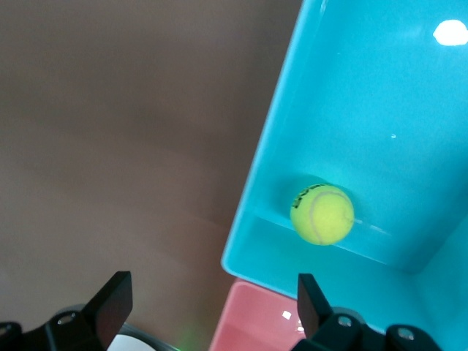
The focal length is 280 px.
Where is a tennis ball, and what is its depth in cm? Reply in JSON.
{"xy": [322, 212], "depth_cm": 26.2}
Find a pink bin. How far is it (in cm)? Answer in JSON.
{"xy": [259, 321], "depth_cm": 43.2}
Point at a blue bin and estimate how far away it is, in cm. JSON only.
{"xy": [368, 118], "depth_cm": 27.6}
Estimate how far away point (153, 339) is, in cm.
53.1
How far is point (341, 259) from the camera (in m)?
0.33
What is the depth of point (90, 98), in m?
0.35
